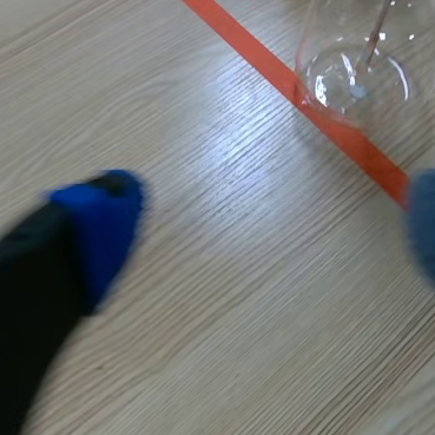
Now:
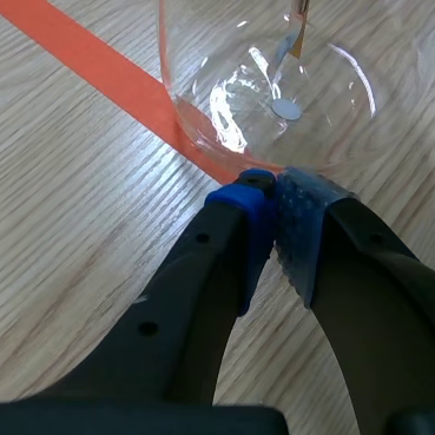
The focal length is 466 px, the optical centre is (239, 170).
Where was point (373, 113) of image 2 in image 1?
[405, 100]
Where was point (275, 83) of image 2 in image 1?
[352, 76]
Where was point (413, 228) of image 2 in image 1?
[416, 163]
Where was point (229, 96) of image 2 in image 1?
[326, 79]
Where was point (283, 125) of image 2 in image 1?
[353, 100]
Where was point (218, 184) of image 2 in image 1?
[314, 125]
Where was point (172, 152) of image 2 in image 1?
[291, 105]
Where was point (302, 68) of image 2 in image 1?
[369, 69]
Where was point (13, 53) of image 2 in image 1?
[205, 38]
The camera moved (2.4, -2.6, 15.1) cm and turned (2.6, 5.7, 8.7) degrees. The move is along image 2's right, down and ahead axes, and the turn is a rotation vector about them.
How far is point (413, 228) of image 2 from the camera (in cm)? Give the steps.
Match in image 1: (416, 163)
Lens distortion: small
With the camera's turn undone = (416, 163) rotated by (-2.6, -5.7, -8.7) degrees = (363, 162)
Parallax in y = 162 - 228 = -66 px
Pixels from centre = 162 - 170 = -8 px
Depth = (focal length * move down - pixels from centre * move ahead) / parallax = (466 * (-2.6) - (-8) * 15.1) / (-66) = (-1211.6 - (-120.8)) / (-66) = -1090.8 / (-66) = 16.5 cm
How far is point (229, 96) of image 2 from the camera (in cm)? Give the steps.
Match in image 1: (326, 79)
Lens distortion: small
With the camera's turn undone = (326, 79) rotated by (-2.6, -5.7, -8.7) degrees = (266, 93)
Parallax in x = 266 - 229 = 37 px
Pixels from centre = 266 - 239 = 27 px
Depth = (focal length * move right - pixels from centre * move ahead) / parallax = (466 * 2.4 - 27 * 15.1) / 37 = (1118.4 - 407.7) / 37 = 710.7 / 37 = 19.2 cm
